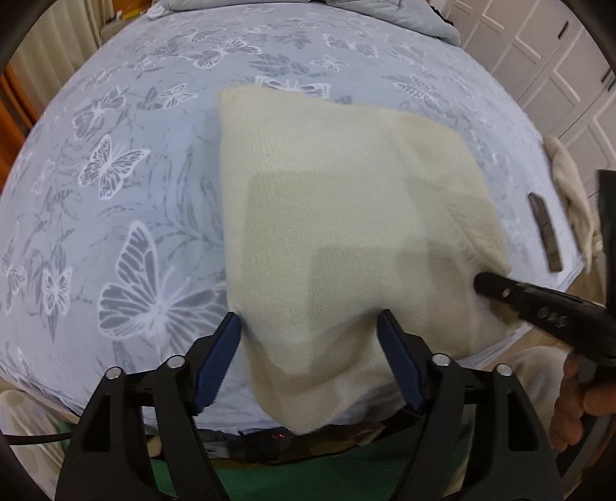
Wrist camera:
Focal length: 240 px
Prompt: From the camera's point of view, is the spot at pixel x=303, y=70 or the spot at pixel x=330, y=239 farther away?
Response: The spot at pixel x=303, y=70.

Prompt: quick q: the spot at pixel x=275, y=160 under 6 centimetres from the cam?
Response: No.

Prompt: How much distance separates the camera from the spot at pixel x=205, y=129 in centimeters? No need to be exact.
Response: 24 centimetres.

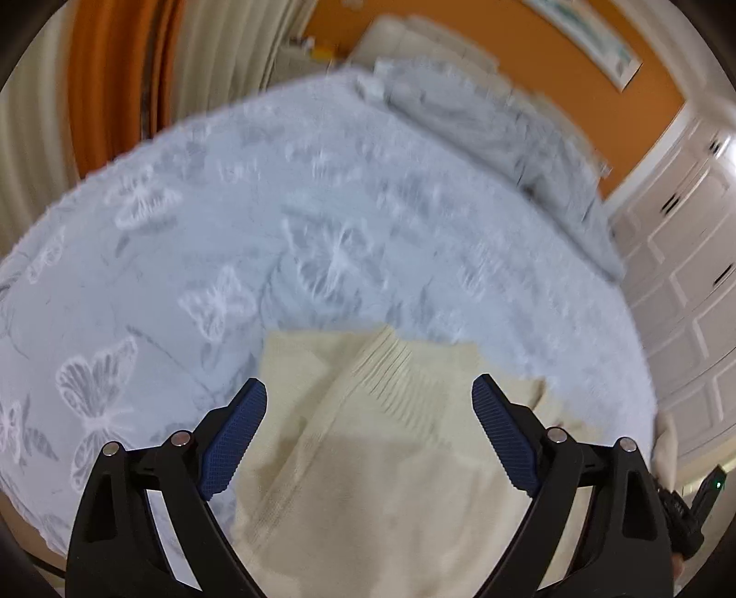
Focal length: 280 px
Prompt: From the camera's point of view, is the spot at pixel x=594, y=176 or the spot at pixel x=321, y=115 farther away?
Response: The spot at pixel x=594, y=176.

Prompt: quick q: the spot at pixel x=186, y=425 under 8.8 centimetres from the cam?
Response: No.

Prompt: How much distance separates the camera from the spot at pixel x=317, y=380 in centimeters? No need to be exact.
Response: 22 centimetres.

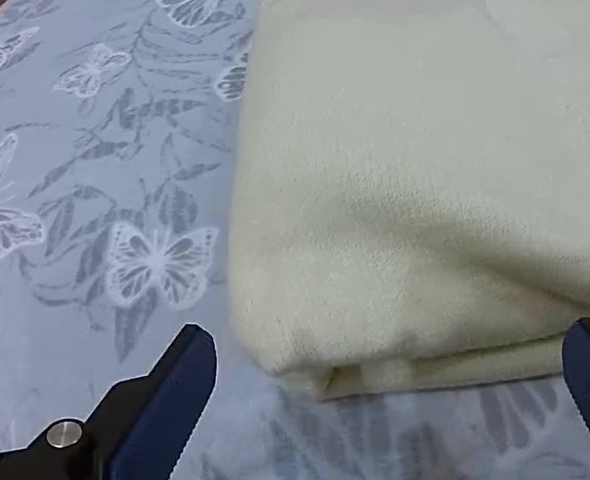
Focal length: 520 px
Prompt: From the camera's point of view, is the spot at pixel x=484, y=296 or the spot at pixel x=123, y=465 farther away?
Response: The spot at pixel x=484, y=296.

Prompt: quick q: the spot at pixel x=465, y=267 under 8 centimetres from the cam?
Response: No.

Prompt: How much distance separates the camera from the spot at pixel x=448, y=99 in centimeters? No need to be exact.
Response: 22 centimetres.

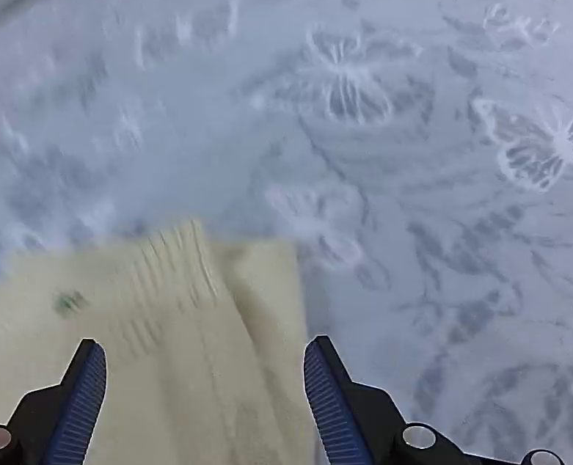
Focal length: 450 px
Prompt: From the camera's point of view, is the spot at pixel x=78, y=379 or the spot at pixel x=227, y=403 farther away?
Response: The spot at pixel x=227, y=403.

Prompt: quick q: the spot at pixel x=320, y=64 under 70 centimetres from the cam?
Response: Yes.

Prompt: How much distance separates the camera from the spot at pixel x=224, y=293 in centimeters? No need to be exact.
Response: 23 centimetres.

